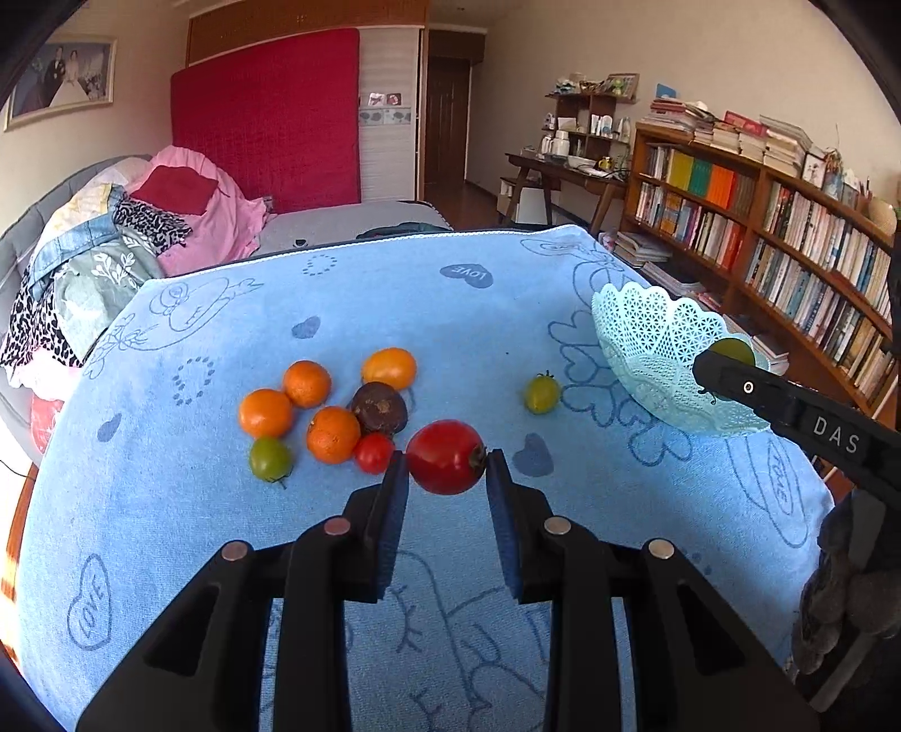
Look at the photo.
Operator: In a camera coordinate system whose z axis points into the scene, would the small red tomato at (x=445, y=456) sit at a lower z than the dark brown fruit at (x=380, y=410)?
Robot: Yes
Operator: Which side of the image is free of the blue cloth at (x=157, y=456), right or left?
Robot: Right
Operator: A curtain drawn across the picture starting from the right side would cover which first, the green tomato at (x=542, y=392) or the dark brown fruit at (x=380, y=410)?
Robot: The green tomato
